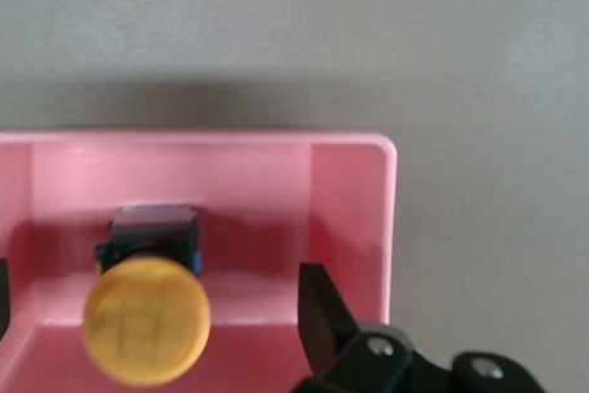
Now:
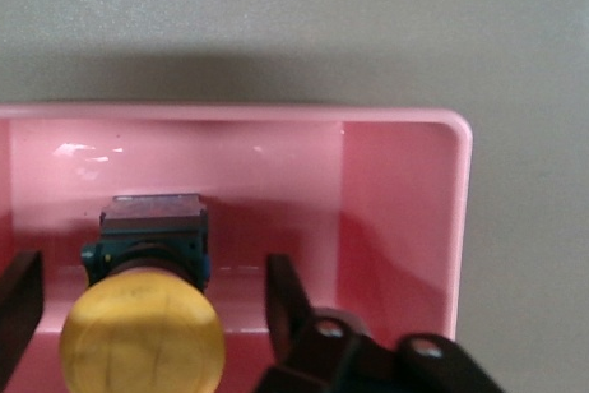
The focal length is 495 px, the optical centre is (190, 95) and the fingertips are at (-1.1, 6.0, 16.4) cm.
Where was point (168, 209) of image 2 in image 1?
[165, 217]
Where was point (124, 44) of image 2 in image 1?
[128, 78]
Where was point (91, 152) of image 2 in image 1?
[100, 169]
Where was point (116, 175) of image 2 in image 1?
[122, 188]
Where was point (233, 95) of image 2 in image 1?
[219, 121]
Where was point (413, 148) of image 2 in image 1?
[358, 164]
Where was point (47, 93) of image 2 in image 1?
[64, 120]
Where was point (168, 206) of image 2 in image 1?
[165, 214]
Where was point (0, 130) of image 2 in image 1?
[26, 151]
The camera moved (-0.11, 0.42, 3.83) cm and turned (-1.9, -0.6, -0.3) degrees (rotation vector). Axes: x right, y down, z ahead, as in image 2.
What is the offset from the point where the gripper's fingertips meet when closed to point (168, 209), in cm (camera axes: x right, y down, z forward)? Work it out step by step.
In image 1: (165, 217)
Lens distortion: small, but the point shifts too little to triangulate reliably
Estimated depth: about 17.1 cm
Right of the camera = (x - centre x) * depth / focal length = (168 - 190) * 17.1 / 495 = -0.8 cm
Down from the camera = (y - centre y) * depth / focal length = (209 - 95) * 17.1 / 495 = 3.9 cm
From the fingertips = (right, down, depth) - fingertips = (-0.8, 3.9, 17.1) - (-1.1, 6.0, 16.4) = (0.3, -2.1, 0.7) cm
Would closing now pinch that exact spot? no
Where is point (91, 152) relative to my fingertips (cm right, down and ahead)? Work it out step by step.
In image 1: (100, 169)
Lens distortion: small
Without the rotation = (100, 169) rotated by (1.9, 0.6, 0.3) degrees = (105, 152)
Parallax in x = 105 - 91 = 14 px
Pixels from centre = 105 - 190 = -85 px
Depth = (focal length * move right - pixels from centre * move ahead) / parallax = (495 * (-0.11) - (-85) * 3.83) / 14 = (-54.45 - (-325.55)) / 14 = 271.1 / 14 = 19.4 cm
Right of the camera = (x - centre x) * depth / focal length = (91 - 190) * 19.4 / 495 = -3.9 cm
Down from the camera = (y - centre y) * depth / focal length = (152 - 95) * 19.4 / 495 = 2.2 cm
From the fingertips = (right, down, depth) - fingertips = (-3.9, 2.2, 19.4) - (-1.1, 6.0, 16.4) = (-2.8, -3.8, 3.0) cm
Would closing now pinch that exact spot? no
